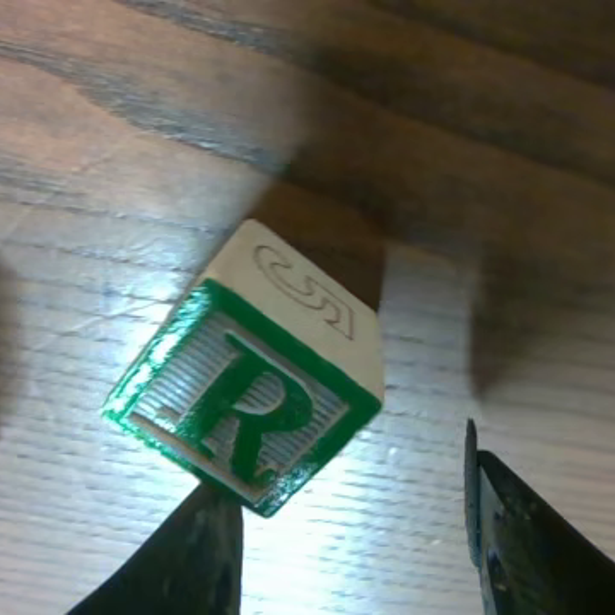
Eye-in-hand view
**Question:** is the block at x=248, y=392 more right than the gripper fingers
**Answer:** No

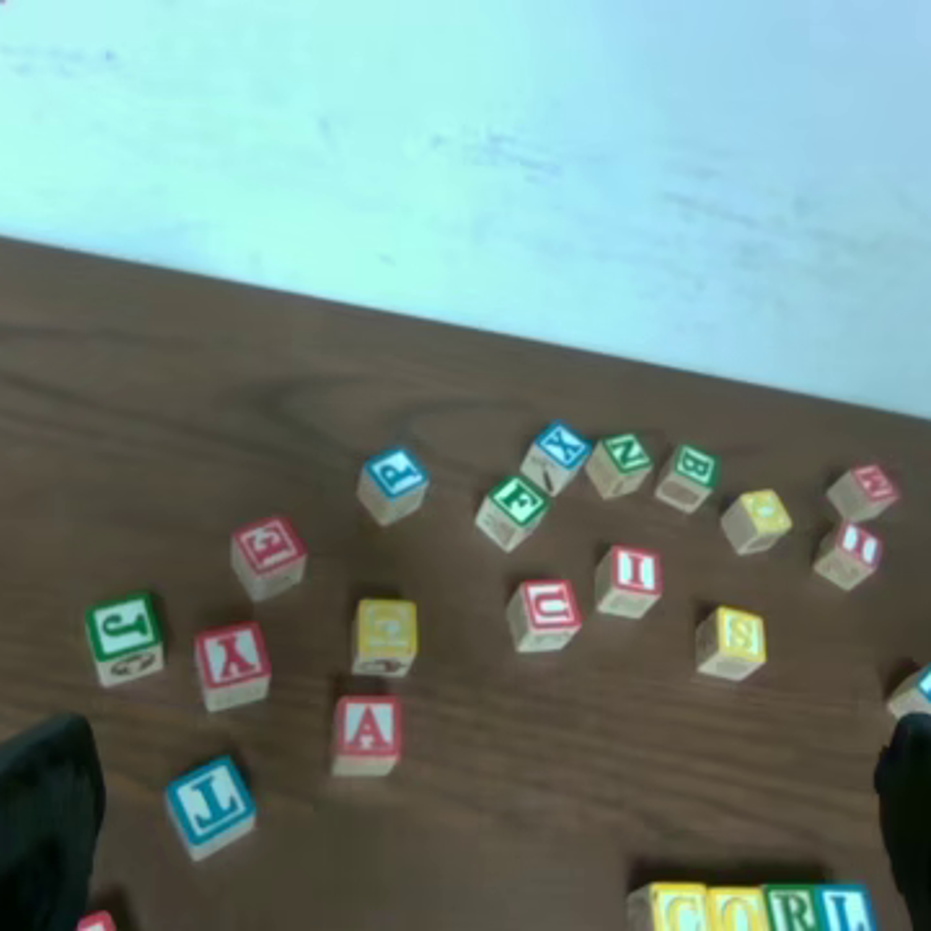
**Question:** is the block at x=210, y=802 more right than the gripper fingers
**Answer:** No

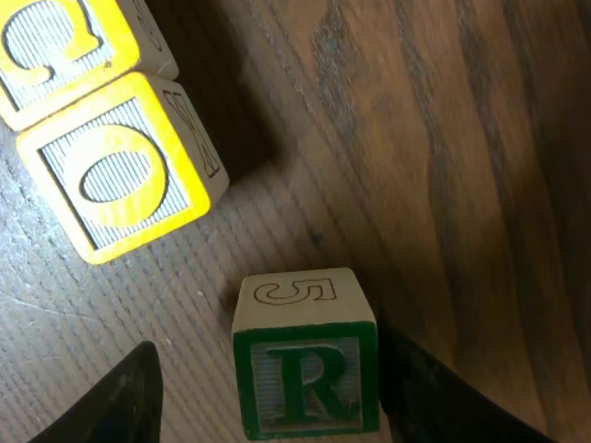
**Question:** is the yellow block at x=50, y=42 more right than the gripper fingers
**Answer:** No

